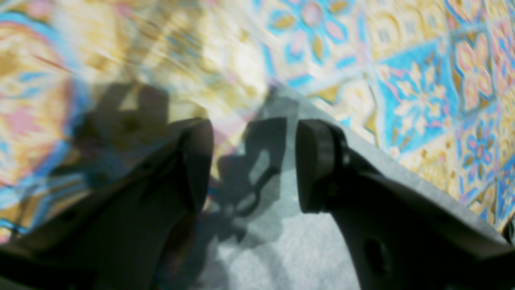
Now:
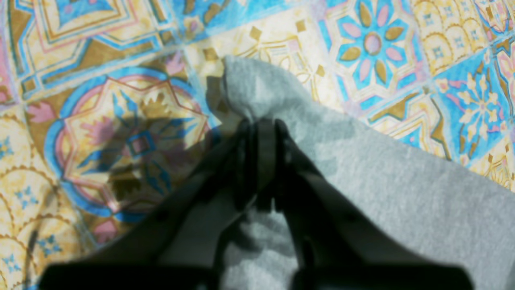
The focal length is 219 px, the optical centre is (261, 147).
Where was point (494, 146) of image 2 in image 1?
[431, 141]
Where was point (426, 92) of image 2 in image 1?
[364, 78]
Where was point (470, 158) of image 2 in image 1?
[401, 152]
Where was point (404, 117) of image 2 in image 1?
[336, 101]
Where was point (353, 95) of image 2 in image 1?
[280, 70]
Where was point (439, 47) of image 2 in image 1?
[386, 29]
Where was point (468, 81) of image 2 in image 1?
[411, 70]
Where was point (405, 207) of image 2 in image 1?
hidden
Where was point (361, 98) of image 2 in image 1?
[289, 75]
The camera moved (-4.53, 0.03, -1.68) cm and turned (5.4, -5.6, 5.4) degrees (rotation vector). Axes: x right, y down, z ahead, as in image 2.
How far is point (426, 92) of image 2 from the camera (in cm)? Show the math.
Same point in image 1: (364, 78)
Lens distortion: small
Without the rotation = (364, 78) rotated by (-5.4, 5.6, -5.4) degrees = (382, 87)
Parallax in x = 382 - 426 = -44 px
Pixels from centre = 382 - 261 = 121 px
Depth = (focal length · move right - pixels from centre · move ahead) / parallax = (219 · (-4.53) - 121 · (-1.68)) / (-44) = (-992.07 - (-203.28)) / (-44) = -788.79 / (-44) = 17.9 cm
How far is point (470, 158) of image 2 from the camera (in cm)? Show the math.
Same point in image 1: (401, 152)
Lens distortion: small
Without the rotation = (401, 152) rotated by (-5.4, 5.6, -5.4) degrees = (435, 159)
Parallax in x = 435 - 470 = -35 px
Pixels from centre = 435 - 261 = 174 px
Depth = (focal length · move right - pixels from centre · move ahead) / parallax = (219 · (-4.53) - 174 · (-1.68)) / (-35) = (-992.07 - (-292.32)) / (-35) = -699.75 / (-35) = 20.0 cm
